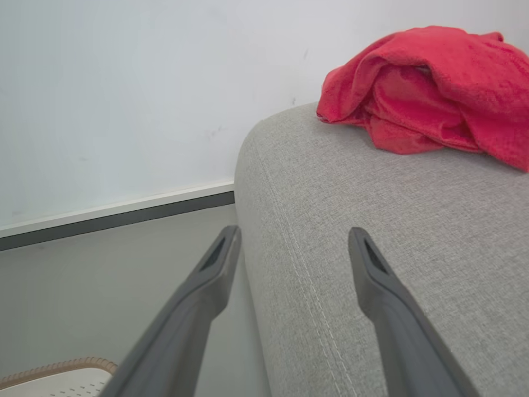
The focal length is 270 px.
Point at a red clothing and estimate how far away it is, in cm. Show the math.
Position in the image: (441, 87)
Edges: (460, 149), (476, 34)
Size in the image = sqrt((476 - 460)^2 + (149 - 34)^2) = 116 px
Physical size: about 8.3 cm
Distance from the camera = focal length * physical size / size in the image = 270 * 8.3 / 116 = 19.3 cm
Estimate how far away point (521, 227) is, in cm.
17.7
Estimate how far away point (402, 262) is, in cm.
17.9
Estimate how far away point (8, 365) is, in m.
0.458
